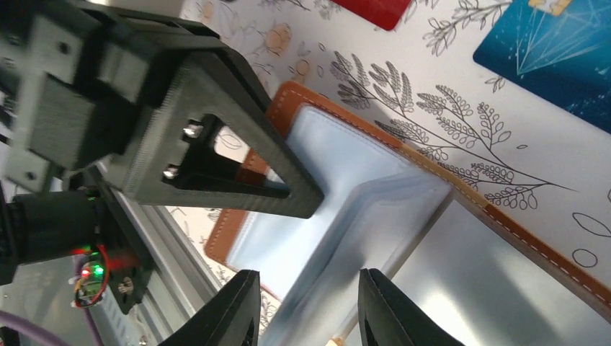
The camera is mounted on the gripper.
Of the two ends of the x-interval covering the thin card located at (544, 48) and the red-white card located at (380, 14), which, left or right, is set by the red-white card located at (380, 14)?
left
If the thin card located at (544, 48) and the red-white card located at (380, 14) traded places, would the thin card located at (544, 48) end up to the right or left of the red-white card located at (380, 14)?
left
